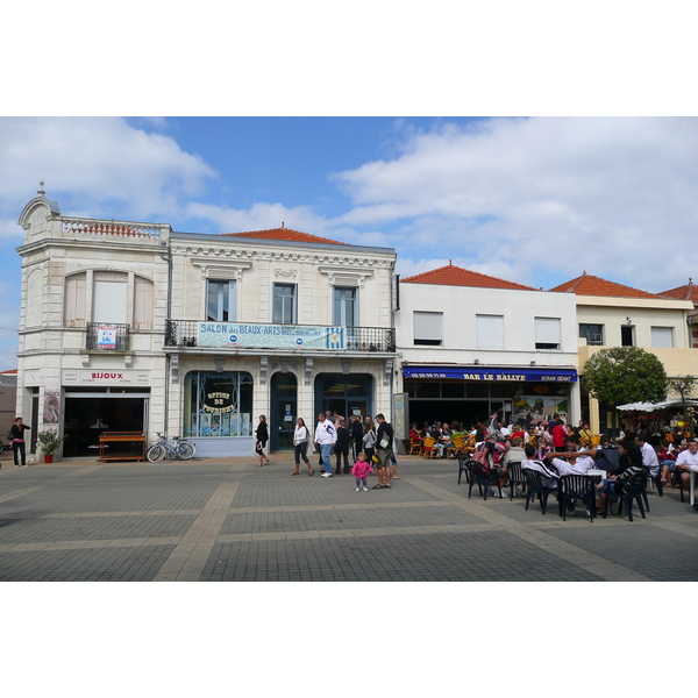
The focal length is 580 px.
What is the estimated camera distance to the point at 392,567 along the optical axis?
258 inches

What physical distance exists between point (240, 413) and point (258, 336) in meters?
3.03

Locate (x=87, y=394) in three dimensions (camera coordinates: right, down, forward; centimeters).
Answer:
(-933, 164, 2081)

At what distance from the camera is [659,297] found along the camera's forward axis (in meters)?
28.4

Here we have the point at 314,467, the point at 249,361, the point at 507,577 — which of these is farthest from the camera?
the point at 249,361

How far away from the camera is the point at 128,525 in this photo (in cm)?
912

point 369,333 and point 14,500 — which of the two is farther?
point 369,333

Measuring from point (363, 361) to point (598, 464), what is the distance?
12961mm

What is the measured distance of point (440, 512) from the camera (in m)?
10.1

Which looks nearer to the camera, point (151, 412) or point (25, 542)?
point (25, 542)

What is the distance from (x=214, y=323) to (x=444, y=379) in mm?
9787

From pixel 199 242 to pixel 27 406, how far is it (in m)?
8.55

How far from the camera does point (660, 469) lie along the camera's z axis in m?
12.8

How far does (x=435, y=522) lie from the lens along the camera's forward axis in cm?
917

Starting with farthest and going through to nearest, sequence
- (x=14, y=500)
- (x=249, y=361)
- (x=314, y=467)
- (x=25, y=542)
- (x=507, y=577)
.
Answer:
1. (x=249, y=361)
2. (x=314, y=467)
3. (x=14, y=500)
4. (x=25, y=542)
5. (x=507, y=577)

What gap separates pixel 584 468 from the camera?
10070mm

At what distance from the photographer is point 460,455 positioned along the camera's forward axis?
52.5 ft

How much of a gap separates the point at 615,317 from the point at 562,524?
20.9 m

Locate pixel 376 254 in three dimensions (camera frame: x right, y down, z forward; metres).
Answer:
(1.12, -3.89, 23.89)

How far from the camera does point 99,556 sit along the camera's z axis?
23.6 feet

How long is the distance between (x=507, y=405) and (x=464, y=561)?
63.1ft

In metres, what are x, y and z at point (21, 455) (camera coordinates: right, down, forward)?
(-10.92, 3.55, 19.44)

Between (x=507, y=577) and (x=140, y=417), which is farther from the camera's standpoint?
(x=140, y=417)
